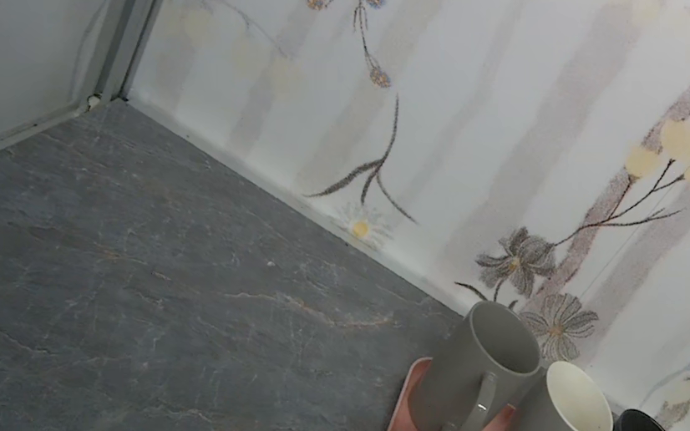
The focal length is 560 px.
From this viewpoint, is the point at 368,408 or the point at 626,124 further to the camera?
the point at 626,124

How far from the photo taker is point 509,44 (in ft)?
1.92

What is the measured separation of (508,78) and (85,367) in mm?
447

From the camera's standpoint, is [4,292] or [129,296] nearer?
[4,292]

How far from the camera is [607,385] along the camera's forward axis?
0.73m

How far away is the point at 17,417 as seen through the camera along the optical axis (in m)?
0.43

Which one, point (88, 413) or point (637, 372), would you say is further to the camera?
point (637, 372)

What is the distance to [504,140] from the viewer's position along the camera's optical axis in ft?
2.07

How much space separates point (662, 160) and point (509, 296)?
0.26 meters

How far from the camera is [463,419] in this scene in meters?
0.50

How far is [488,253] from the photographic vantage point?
70.0 cm

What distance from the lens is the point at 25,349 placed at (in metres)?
0.47

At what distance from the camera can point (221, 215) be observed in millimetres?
636

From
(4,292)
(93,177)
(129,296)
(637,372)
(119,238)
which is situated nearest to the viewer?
(4,292)

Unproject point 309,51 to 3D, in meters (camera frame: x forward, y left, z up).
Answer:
(0.659, 0.031, 0.173)

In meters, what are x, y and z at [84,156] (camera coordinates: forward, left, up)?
(0.618, 0.226, 0.054)

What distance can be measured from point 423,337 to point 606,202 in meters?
0.26

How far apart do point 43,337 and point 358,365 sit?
0.24 metres

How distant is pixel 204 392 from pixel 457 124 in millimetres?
357

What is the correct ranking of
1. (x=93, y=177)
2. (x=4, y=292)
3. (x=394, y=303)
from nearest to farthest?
(x=4, y=292)
(x=93, y=177)
(x=394, y=303)

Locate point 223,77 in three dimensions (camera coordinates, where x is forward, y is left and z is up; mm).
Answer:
(702, 125, 149)

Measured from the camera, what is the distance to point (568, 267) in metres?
0.68

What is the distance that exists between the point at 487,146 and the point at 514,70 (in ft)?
0.30
